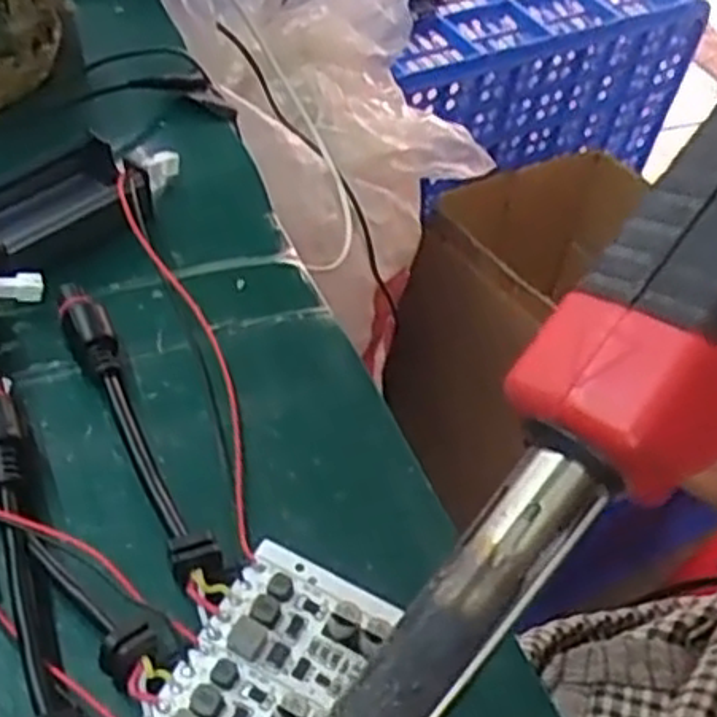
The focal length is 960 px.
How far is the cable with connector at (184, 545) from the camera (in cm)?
23.3
